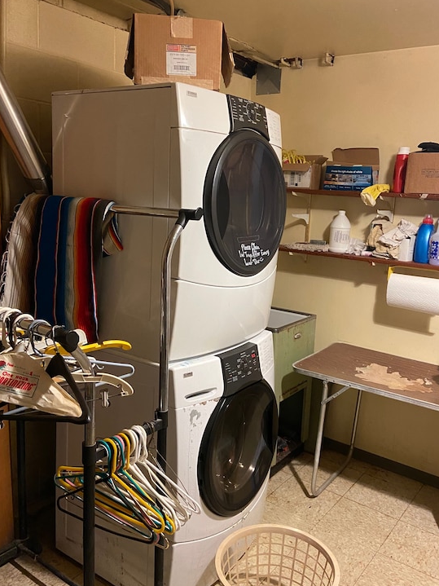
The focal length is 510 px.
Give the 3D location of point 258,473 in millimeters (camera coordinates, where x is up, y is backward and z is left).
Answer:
(-733, -2071, -159)

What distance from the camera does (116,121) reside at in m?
1.71

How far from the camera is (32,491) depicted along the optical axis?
7.63ft

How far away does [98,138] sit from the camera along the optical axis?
5.79 ft

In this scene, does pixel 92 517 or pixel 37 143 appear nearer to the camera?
pixel 92 517

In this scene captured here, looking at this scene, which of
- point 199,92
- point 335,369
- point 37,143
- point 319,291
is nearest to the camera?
point 199,92

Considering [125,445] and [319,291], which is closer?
[125,445]

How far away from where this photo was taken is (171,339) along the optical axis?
1.66 meters

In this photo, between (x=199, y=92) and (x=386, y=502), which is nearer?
(x=199, y=92)

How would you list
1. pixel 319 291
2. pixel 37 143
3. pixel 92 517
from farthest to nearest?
pixel 319 291, pixel 37 143, pixel 92 517

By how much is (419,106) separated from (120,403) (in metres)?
2.05

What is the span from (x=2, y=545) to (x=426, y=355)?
2.18 metres

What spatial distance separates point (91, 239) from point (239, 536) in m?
1.17

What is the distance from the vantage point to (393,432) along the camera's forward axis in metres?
2.86

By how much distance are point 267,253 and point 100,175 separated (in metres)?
0.68

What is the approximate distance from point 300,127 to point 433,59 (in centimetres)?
81

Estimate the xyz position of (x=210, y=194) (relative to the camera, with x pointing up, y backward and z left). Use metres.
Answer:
(0.32, -1.62, 0.03)

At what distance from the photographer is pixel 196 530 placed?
1810 mm

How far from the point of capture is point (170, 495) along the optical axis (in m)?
1.47

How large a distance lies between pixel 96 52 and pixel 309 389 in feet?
6.80

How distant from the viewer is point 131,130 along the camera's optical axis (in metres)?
1.66

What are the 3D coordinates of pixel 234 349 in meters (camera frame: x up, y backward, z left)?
(-0.21, -1.92, -0.06)

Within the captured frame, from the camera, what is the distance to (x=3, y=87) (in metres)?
1.77
